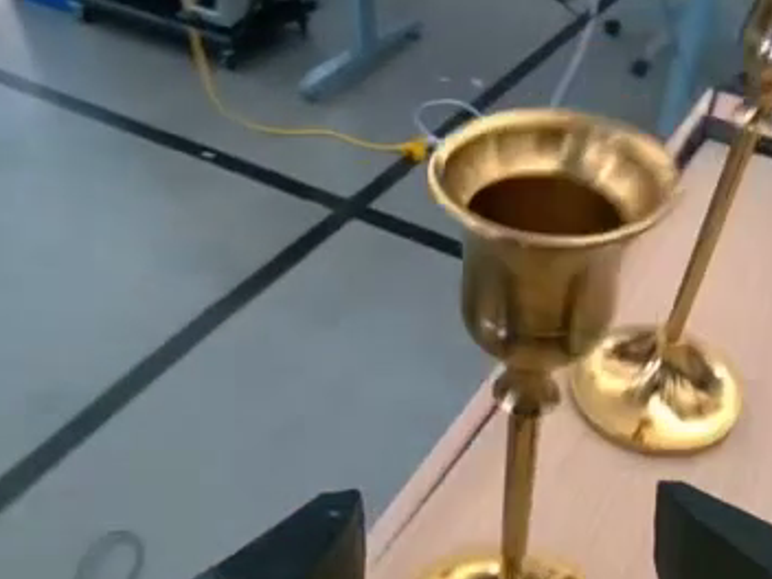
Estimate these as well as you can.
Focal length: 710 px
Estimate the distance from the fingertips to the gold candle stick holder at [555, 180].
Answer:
About 0.054 metres from the gold candle stick holder at [555, 180].
